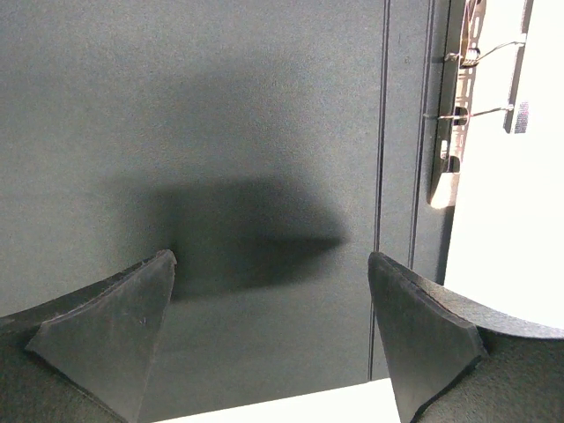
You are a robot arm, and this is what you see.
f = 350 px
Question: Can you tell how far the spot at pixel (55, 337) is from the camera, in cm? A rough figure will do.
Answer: Roughly 7 cm from the viewpoint.

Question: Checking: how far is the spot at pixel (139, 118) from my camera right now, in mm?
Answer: 132 mm or so.

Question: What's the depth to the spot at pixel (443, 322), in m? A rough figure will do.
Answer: It's roughly 0.08 m from the lens.

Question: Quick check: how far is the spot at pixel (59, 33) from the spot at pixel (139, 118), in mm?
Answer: Best guess: 37 mm.

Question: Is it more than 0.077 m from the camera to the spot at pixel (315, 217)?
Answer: Yes

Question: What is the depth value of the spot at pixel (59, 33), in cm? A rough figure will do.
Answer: About 12 cm.

